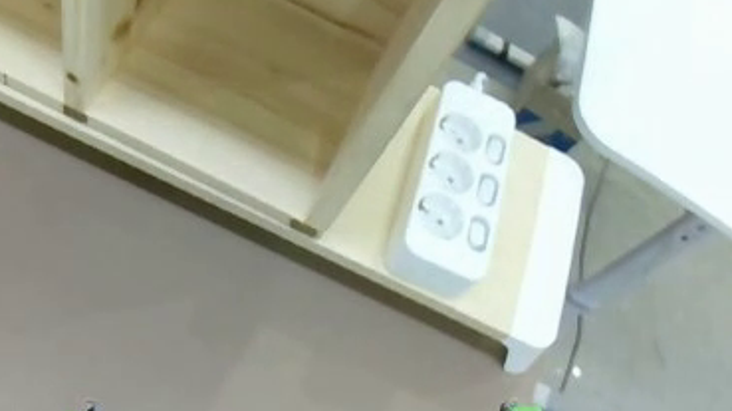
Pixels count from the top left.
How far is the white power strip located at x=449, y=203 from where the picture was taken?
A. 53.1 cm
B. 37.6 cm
A

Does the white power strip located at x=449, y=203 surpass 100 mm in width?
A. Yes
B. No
B

